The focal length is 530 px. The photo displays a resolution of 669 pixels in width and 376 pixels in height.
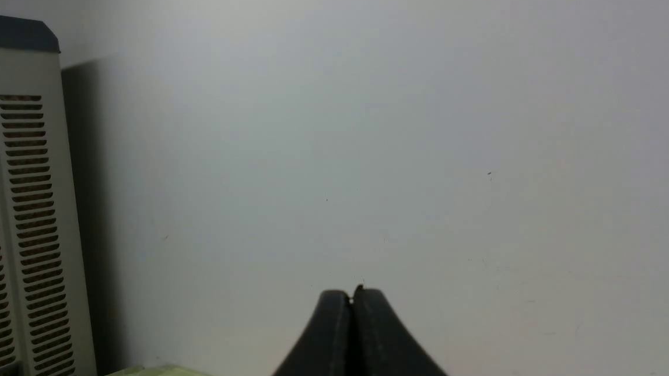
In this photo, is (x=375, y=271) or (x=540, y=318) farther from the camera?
(x=375, y=271)

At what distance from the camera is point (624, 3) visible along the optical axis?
0.523m

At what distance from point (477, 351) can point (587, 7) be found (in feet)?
1.387

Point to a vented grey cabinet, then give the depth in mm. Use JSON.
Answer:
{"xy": [2, 235], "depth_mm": 919}

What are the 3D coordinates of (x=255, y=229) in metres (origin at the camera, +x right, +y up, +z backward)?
(-0.127, -0.067, -0.852)

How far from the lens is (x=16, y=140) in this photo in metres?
0.939

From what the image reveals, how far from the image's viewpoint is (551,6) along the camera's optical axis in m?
0.560

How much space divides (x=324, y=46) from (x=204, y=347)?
0.595m

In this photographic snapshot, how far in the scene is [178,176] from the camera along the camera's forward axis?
36.84 inches

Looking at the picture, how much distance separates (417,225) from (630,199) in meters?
0.244

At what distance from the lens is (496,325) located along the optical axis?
0.656 meters

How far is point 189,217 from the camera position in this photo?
937mm

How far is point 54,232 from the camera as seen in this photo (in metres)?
1.010

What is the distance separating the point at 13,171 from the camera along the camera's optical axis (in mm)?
934

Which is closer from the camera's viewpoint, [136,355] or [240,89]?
[240,89]

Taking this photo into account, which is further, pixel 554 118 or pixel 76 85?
pixel 76 85

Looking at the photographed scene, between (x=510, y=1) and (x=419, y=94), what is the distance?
0.475 ft

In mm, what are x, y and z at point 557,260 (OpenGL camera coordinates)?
(252, -82, -600)
